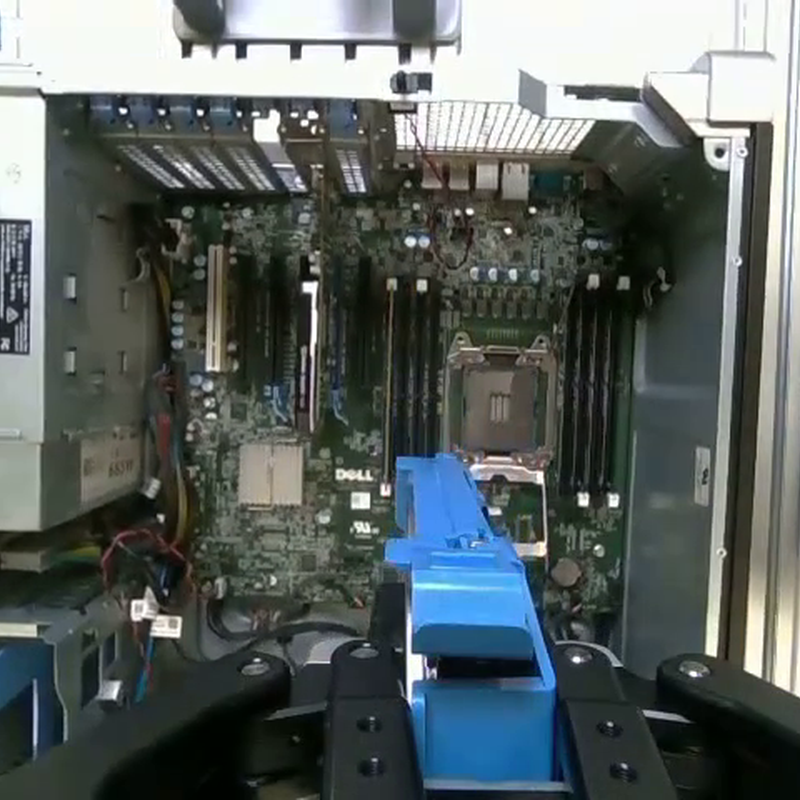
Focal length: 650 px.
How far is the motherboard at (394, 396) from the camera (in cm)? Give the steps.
Actual size ≈ 31.0 cm
Endpoints: (185, 402), (628, 391)
Size in the image = √((628 - 185)² + (402 - 391)²) = 443 px
Distance = focal length · actual size / size in the image = 650 · 31.0 / 443 = 45.5 cm
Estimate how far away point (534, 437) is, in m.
0.456
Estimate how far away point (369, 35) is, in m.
0.460
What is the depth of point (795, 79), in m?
0.465
